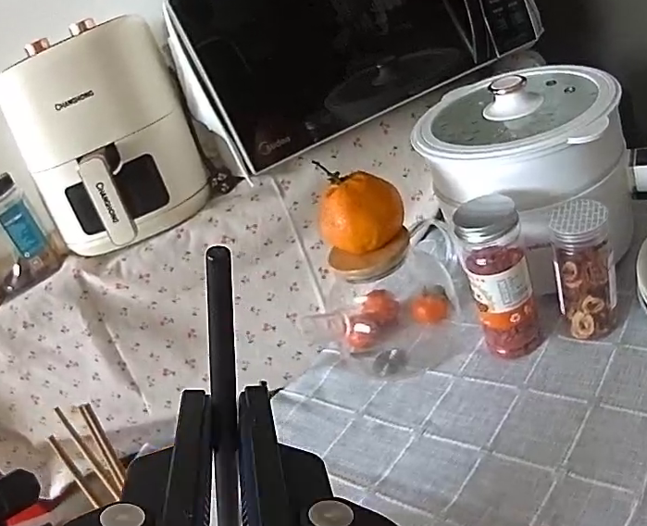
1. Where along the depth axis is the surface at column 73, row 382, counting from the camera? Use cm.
That's 75.5 centimeters.
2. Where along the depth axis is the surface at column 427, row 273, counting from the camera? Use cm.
That's 55.8 centimeters.
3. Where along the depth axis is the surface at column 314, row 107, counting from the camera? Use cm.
That's 68.1 centimeters.
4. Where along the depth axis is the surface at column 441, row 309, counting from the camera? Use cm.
That's 60.5 centimeters.
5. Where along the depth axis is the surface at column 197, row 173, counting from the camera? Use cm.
That's 75.9 centimeters.
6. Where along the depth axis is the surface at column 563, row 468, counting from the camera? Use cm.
That's 40.0 centimeters.
